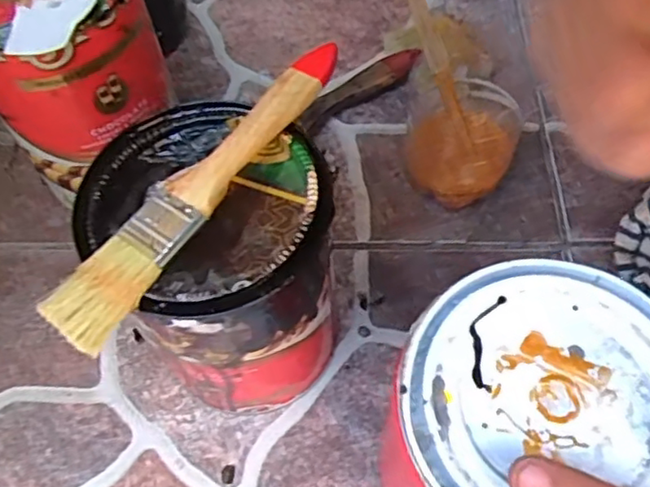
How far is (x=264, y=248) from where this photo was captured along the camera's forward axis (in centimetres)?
23.9

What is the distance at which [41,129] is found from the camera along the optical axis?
13.24 inches

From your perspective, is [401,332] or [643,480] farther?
[401,332]

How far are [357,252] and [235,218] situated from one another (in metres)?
0.148

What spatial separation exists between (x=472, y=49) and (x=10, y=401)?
38.7cm

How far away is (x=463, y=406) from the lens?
21.1cm

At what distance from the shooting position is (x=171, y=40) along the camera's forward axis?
0.480 metres

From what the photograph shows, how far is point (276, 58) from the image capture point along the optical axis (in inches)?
18.62

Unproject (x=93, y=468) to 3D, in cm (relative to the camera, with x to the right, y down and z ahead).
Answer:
(-12.3, 12.0, 33.1)

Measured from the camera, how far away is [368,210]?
39.9 centimetres

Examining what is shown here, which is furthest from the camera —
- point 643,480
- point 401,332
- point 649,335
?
point 401,332

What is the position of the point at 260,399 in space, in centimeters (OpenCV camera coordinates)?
(-3.6, 8.6, 34.2)

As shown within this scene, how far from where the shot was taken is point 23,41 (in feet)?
0.938

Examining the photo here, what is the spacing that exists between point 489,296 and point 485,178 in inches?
6.31

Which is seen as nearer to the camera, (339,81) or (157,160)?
(157,160)

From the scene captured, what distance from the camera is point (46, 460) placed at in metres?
0.334

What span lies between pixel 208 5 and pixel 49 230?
23.1 centimetres

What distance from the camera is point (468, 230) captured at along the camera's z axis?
0.389 meters

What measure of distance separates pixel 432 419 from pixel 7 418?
0.257 metres

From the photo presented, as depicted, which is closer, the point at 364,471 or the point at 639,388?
the point at 639,388

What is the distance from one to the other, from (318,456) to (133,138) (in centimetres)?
18.6

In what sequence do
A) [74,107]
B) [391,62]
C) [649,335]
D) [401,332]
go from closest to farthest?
[649,335]
[74,107]
[401,332]
[391,62]

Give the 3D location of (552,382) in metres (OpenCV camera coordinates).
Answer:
(0.079, 0.048, 0.215)
